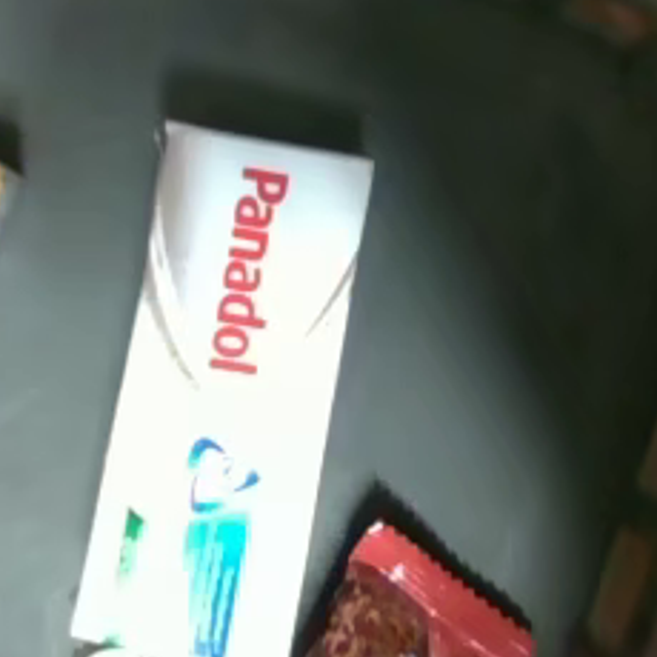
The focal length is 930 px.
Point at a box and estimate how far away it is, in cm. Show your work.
Position in the image: (198, 544)
Opposite edges: (118, 400), (323, 437)
Apparent size = √((323 − 118)² + (437 − 400)²) = 208 px
True size ≈ 5.0 cm
Distance = focal length × true size / apparent size = 930 × 5.0 / 208 = 22.4 cm
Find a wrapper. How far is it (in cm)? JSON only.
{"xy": [421, 652], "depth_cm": 22.0}
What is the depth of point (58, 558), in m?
0.232
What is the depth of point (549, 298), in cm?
23.6
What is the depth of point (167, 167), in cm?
21.8
